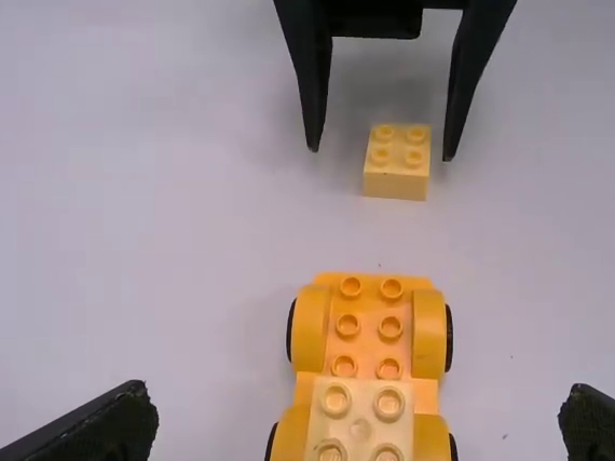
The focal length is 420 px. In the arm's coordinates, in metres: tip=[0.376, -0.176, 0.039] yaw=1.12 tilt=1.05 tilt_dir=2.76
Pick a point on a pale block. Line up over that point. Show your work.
Pale block: at (358, 450)
Going straight down, the gripper lands at: (370, 436)
Offset right in the picture ≈ -0.004 m
Offset up in the picture ≈ -0.004 m
Picture right, in the arm's axes = (cos(yaw), sin(yaw)) = (cos(1.12), sin(1.12)) = (0.436, 0.900)
Picture up, in the arm's axes = (-sin(yaw), cos(yaw)) = (-0.900, 0.436)
Move = offset right * picture right + offset up * picture up = -0.004 * (0.436, 0.900) + (-0.004) * (-0.900, 0.436) = (0.002, -0.005) m
Target = tip + move = (0.376, -0.176) + (0.002, -0.005) = (0.378, -0.181) m
Length of the move = sqrt(0.002^2 + (-0.005)^2) = 0.005 m
Lined up before the move (within 0.02 m)? 0.005 < 0.02, so yes
